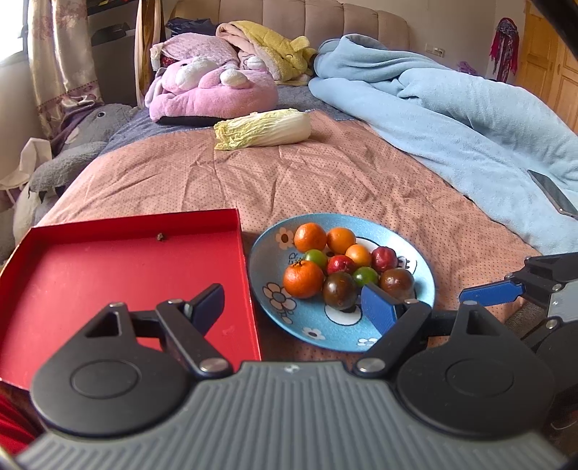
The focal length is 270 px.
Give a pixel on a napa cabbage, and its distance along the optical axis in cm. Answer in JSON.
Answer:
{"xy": [263, 128], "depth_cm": 53.0}

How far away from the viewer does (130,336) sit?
67 millimetres

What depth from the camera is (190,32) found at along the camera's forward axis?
1.10 meters

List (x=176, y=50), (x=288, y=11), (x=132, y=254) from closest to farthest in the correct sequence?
1. (x=132, y=254)
2. (x=176, y=50)
3. (x=288, y=11)

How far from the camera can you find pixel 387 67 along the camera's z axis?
726 mm

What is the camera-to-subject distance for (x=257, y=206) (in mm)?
385

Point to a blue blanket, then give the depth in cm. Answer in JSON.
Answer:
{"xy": [469, 119], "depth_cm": 50.6}

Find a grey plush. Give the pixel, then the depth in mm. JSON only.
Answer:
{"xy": [72, 158], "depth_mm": 672}

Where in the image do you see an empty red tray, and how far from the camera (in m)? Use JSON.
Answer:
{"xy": [108, 267], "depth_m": 0.266}

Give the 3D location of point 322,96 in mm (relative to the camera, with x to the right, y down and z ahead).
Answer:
(103, -458, 894)

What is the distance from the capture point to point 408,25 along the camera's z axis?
5.662 ft

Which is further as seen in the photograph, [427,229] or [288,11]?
[288,11]

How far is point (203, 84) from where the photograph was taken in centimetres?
60.2

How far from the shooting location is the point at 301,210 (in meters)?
0.39

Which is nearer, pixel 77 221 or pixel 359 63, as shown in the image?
pixel 77 221

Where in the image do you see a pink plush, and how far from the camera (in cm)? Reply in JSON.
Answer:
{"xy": [213, 90], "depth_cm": 59.0}

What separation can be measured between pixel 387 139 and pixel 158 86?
66.7 centimetres

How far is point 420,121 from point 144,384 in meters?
0.62

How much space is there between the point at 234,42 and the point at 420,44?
5.756 ft

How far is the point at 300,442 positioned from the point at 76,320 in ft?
0.95

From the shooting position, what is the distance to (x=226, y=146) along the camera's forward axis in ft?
1.75

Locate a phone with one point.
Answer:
(552,193)

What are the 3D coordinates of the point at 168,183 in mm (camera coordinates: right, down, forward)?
(-215, -69, 425)
